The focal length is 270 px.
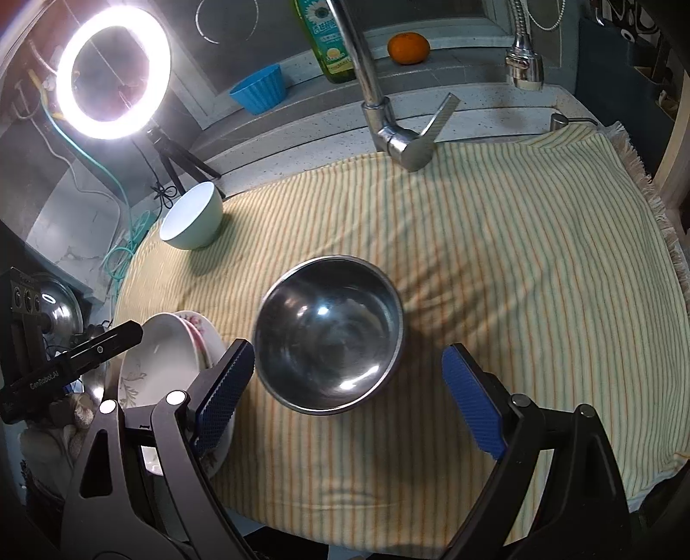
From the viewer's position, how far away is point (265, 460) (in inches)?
7.39

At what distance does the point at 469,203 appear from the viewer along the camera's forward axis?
239mm

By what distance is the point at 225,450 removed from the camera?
177mm

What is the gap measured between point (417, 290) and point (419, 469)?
14.7cm

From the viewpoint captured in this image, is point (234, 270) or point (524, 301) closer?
point (524, 301)

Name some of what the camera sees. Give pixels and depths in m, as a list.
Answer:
- small red-sided steel bowl [329, 331]: 0.209 m

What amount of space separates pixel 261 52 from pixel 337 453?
26.38 inches

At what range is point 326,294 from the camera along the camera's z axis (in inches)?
8.18

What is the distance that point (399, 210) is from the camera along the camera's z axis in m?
0.26

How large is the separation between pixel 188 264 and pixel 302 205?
0.20 meters

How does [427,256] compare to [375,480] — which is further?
[427,256]

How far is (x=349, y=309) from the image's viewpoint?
8.04 inches

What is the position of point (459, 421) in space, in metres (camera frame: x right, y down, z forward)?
(0.083, 0.110, 0.161)

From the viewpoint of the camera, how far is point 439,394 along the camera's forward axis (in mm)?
176

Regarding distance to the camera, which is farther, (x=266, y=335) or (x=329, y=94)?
(x=329, y=94)

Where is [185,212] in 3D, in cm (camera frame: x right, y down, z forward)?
(-24.2, -9.1, 34.0)

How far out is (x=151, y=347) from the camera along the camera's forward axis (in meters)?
0.25

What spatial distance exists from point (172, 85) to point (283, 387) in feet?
2.26
